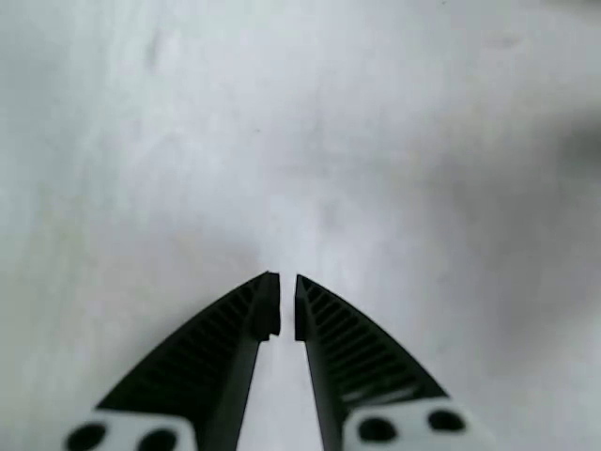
greater camera distance (the spot at <592, 88>, the spot at <60, 131>) = the spot at <592, 88>
the spot at <179, 50> camera depth = 0.189 m
the spot at <270, 206> → the spot at <38, 344> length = 0.110 m
range the spot at <592, 88> to the spot at <179, 50> = 0.204 m
depth of the spot at <40, 387> = 0.168 m
the spot at <40, 387>–the spot at <60, 131> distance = 0.104 m
the spot at <38, 344> range from camera = 0.170 m
the spot at <270, 206> distance to camera = 0.192 m
